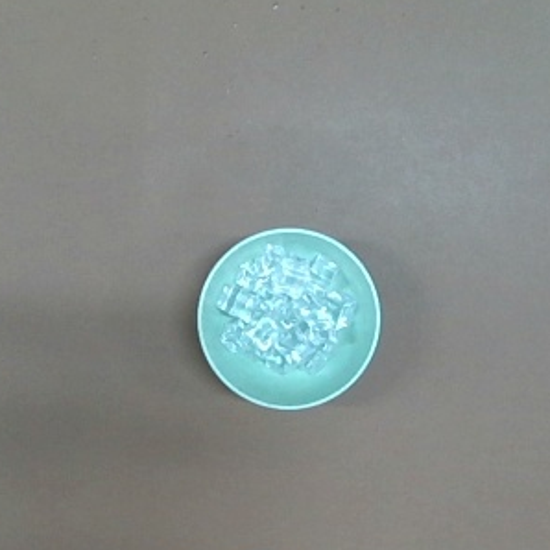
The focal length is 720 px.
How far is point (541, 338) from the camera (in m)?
0.58
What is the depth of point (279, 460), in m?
0.60
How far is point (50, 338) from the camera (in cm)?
58.5
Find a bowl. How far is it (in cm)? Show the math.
Position in the image: (286, 390)
Endpoints: (198, 319), (379, 319)
Apparent size = 379 - 198 = 181 px
True size ≈ 13.7 cm
Distance from the camera = focal length * true size / apparent size = 720 * 13.7 / 181 = 54.5 cm
